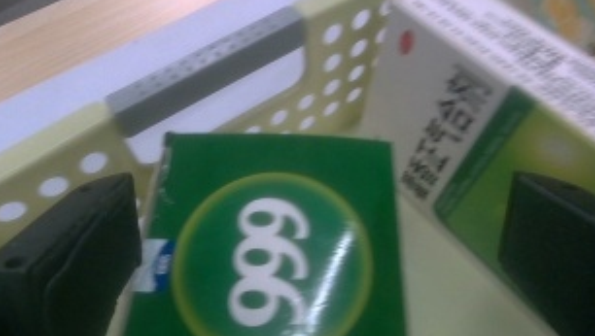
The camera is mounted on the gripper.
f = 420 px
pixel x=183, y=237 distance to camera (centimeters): 12
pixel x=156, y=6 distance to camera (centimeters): 32
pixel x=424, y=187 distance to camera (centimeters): 19
